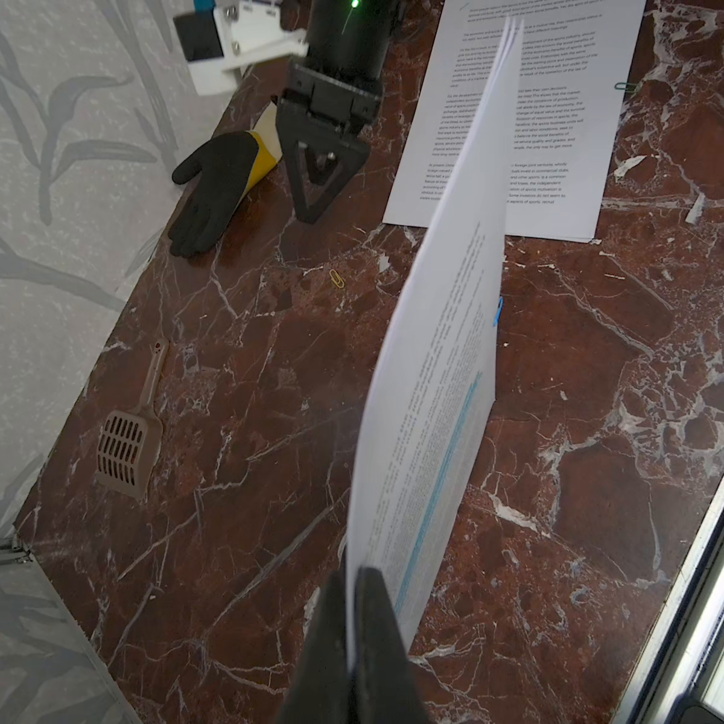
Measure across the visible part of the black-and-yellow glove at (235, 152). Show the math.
Physical size ≈ 22.7 cm
Edges: (170, 239), (272, 105)
Apparent size = √((272 - 170)² + (239 - 105)²) = 168 px
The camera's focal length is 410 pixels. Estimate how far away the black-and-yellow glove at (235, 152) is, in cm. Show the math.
Distance from the camera = focal length · physical size / apparent size = 410 · 22.7 / 168 = 55.4 cm
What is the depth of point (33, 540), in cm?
58.3
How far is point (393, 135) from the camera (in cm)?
48.9
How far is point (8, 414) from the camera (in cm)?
56.8
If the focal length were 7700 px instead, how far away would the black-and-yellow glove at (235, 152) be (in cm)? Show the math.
Distance from the camera = focal length · physical size / apparent size = 7700 · 22.7 / 168 = 1040.4 cm
